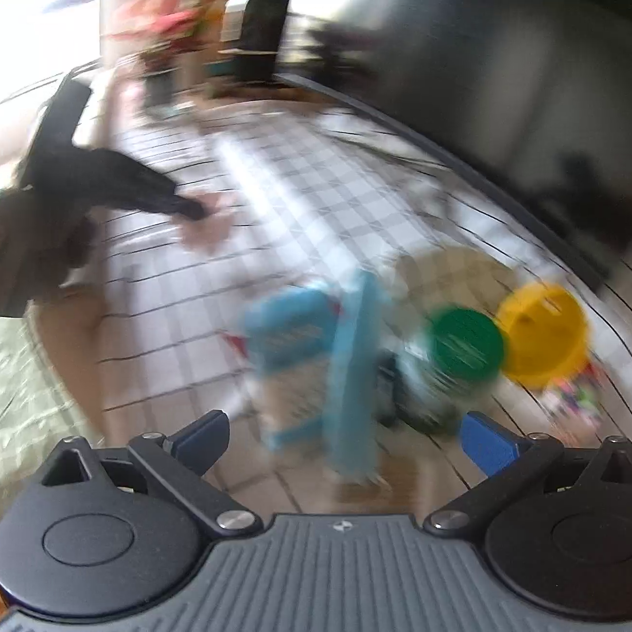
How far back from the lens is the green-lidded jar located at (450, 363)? 219 millimeters.
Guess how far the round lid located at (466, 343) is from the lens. 230 millimeters.
